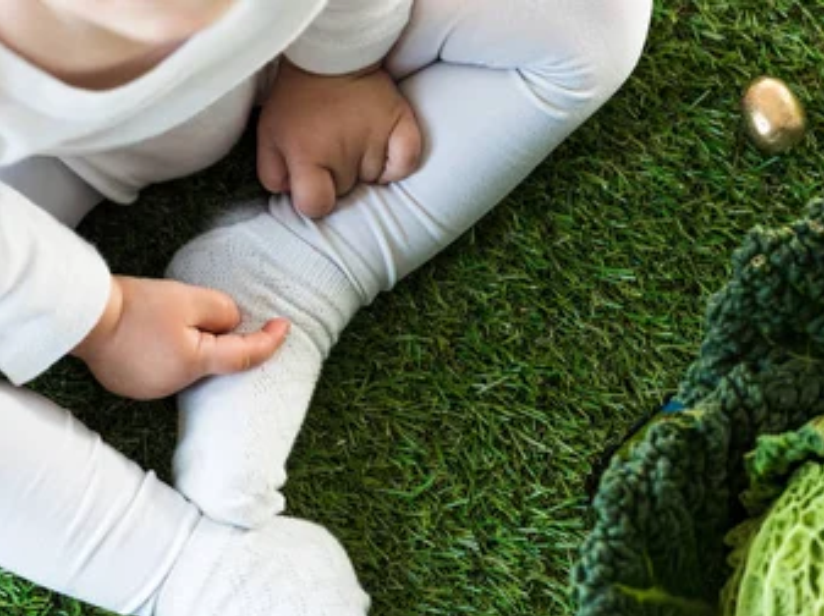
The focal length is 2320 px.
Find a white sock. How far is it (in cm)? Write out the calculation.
Location: (270, 392)
Opposite edges: (228, 521), (279, 223)
Span in the image = sqrt((279 - 228)^2 + (521 - 223)^2) = 302 px
Real span ≈ 12.0 cm
Distance from the camera = focal length * real span / span in the image = 2320 * 12.0 / 302 = 92.2 cm
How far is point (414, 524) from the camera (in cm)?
94.3
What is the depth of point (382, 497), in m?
0.945
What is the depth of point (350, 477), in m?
0.947
